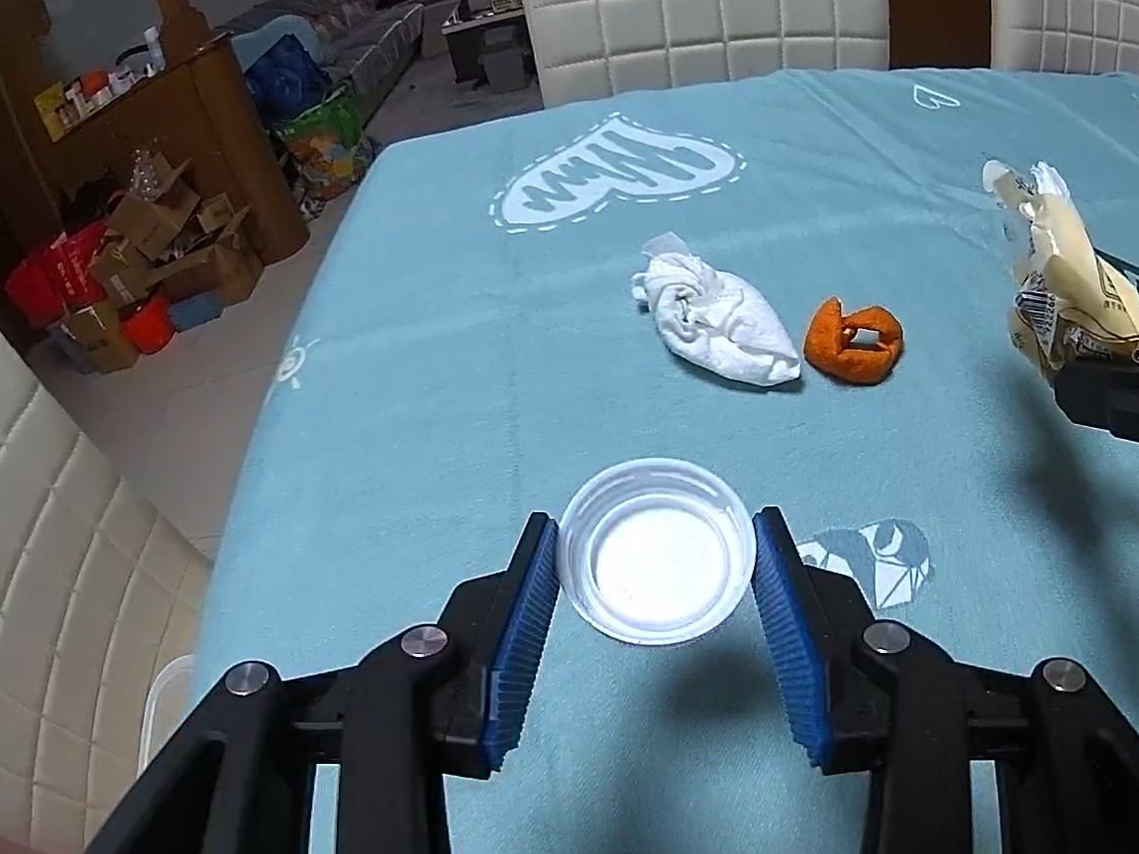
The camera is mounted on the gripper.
> Reading the photo as a north-up map, which of the white plastic lid or the crumpled white tissue would you reach first when walking in from its southern edge?
the white plastic lid
> Counting items across the picture from one side, which side, right or left, should you count from for the orange peel to be counted before the white plastic lid?
right
> Which way, left or right in the camera's view, would the orange peel move if kicked on the side turned away from the white plastic lid?
left
> Suppose the image is mirrored top-to-bottom; is the orange peel then positioned higher in it than the white plastic lid?
no
